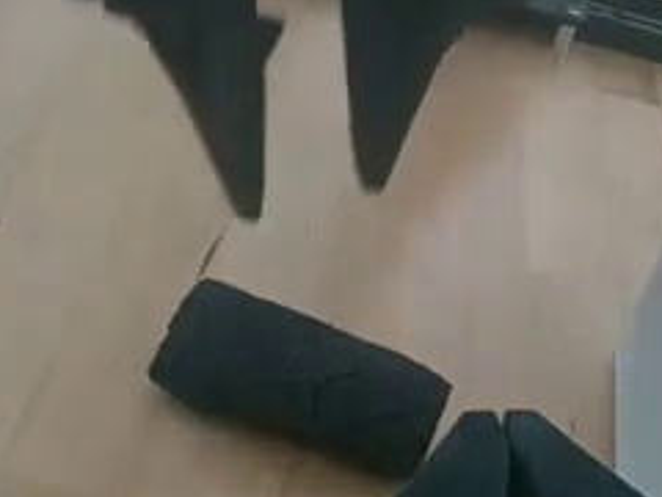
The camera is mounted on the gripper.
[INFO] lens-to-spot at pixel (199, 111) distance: 27.9 centimetres
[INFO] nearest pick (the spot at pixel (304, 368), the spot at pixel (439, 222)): the spot at pixel (304, 368)
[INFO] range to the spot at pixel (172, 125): 40.9 centimetres
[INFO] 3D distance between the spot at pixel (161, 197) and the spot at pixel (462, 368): 14.1 centimetres
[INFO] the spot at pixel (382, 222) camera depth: 39.0 centimetres
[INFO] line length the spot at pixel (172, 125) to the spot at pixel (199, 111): 13.4 centimetres
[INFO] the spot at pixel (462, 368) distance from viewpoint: 34.1 centimetres
